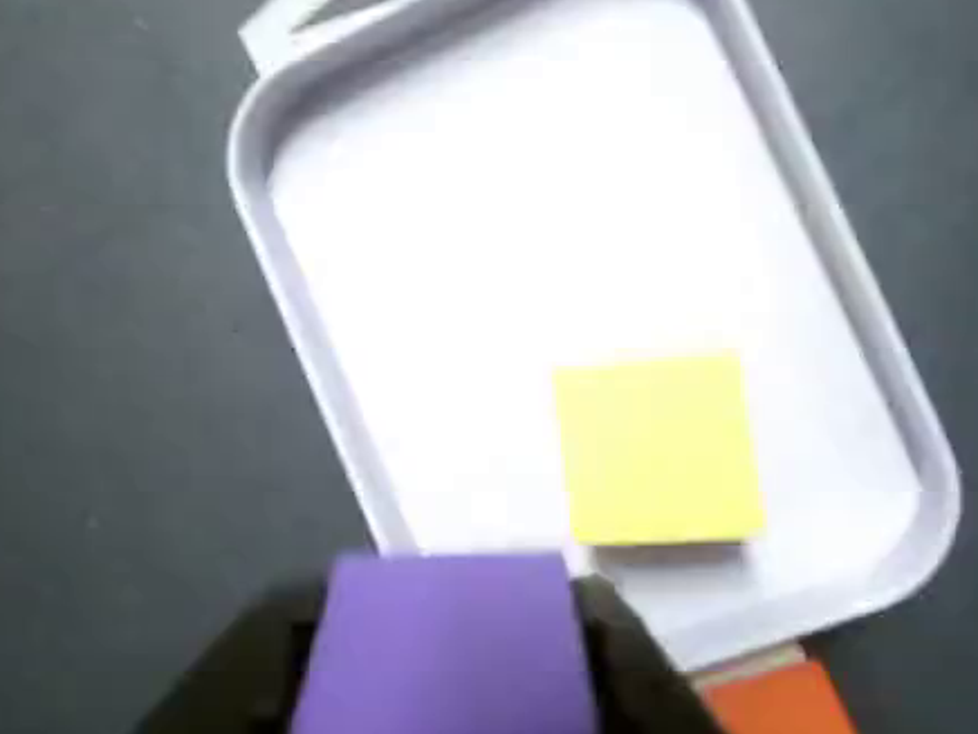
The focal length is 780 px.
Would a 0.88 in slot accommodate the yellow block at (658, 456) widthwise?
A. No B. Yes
A
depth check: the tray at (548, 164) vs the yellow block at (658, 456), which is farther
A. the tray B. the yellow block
A
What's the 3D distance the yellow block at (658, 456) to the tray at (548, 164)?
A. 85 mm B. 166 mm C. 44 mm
A
